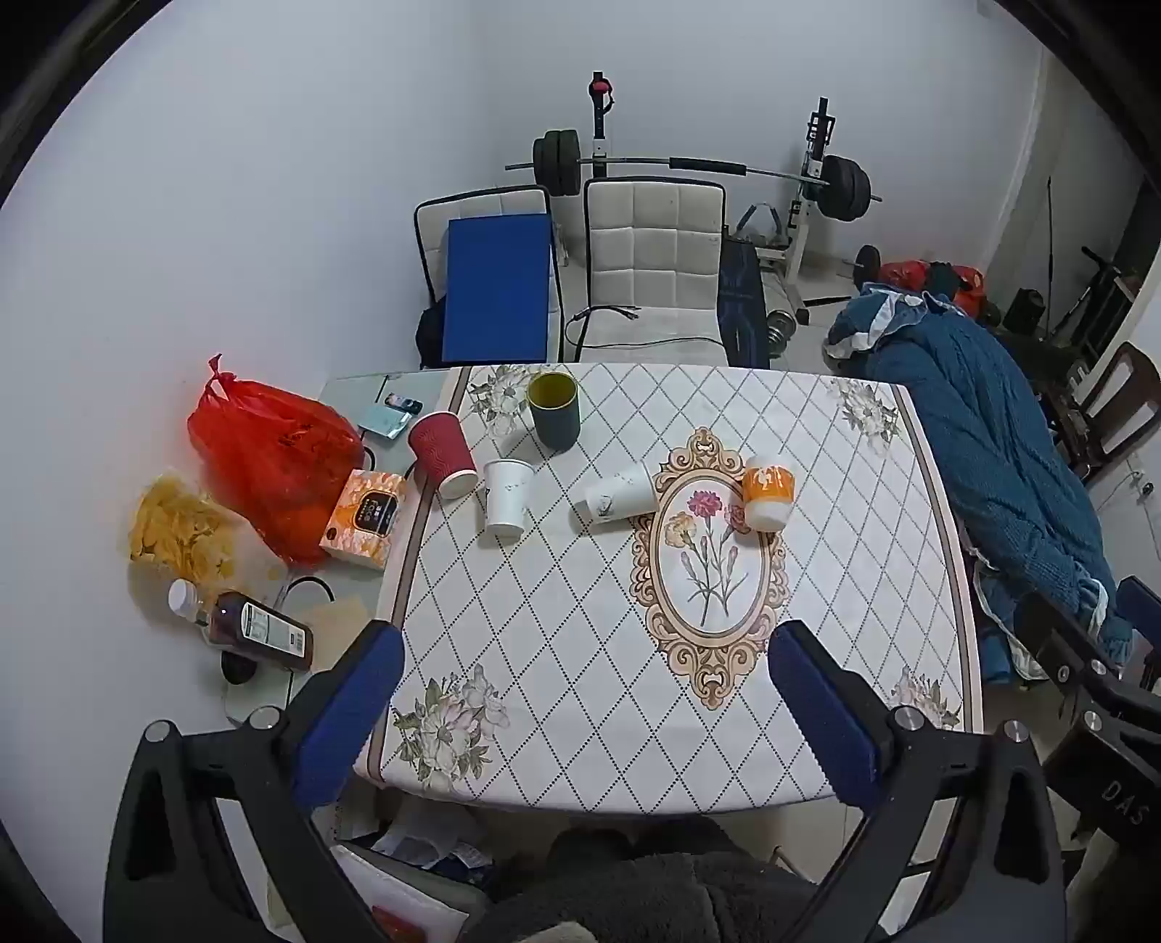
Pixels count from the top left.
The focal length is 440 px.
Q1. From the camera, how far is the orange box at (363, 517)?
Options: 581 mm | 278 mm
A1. 581 mm

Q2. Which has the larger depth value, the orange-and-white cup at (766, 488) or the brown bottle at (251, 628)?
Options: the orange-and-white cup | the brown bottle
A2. the orange-and-white cup

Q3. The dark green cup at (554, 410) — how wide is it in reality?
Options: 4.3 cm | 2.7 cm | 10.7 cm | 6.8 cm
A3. 6.8 cm

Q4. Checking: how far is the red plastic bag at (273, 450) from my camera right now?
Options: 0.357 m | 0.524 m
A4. 0.524 m

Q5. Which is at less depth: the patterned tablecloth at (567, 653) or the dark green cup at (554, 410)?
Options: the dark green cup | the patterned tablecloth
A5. the patterned tablecloth

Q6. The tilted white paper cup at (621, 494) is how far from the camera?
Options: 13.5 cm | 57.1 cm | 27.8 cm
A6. 57.1 cm

